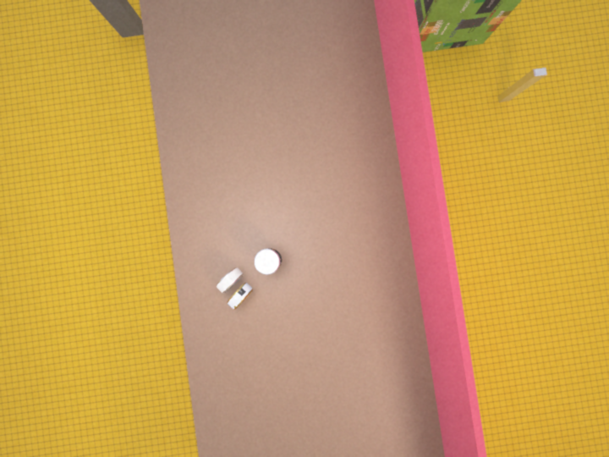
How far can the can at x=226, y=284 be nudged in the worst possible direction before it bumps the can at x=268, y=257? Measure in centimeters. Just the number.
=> 5.3
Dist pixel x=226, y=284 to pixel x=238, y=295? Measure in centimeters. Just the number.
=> 5.0
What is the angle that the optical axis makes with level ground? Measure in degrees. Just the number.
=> 88
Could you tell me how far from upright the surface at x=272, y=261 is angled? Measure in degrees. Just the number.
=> 90
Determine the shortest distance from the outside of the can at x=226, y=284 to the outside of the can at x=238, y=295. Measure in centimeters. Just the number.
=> 1.9
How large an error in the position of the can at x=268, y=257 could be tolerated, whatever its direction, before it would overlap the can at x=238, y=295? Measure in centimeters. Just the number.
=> 6.0
